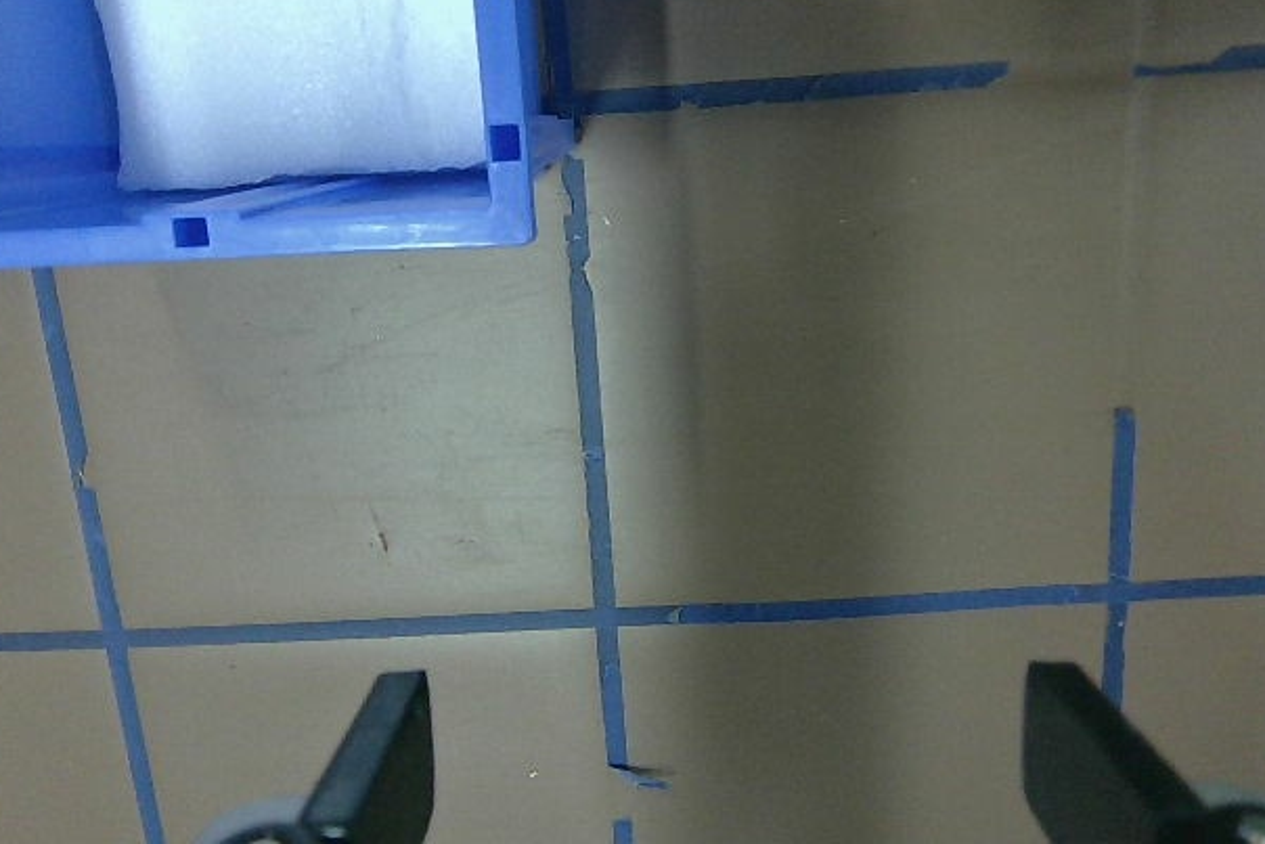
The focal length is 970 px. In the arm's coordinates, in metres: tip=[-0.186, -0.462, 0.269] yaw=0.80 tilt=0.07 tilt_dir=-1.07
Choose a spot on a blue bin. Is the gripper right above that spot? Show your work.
Blue bin: pixel (45, 200)
Going straight down, the gripper lands at: (688, 361)
Gap right in the image ≈ -0.234 m
Gap up in the image ≈ 0.079 m
Image right, in the arm's axes = (cos(yaw), sin(yaw)) = (cos(0.80), sin(0.80)) = (0.697, 0.717)
Image up, in the arm's axes = (-sin(yaw), cos(yaw)) = (-0.717, 0.697)
Move = gap right · image right + gap up · image up = -0.234 · (0.697, 0.717) + 0.079 · (-0.717, 0.697) = (-0.220, -0.113) m
Goal = tip + move = (-0.186, -0.462) + (-0.220, -0.113) = (-0.406, -0.575) m
Distance to move = √((-0.220)² + (-0.113)²) = 0.247 m
Lined up (within 0.02 m)? 0.247 ≥ 0.02, so no
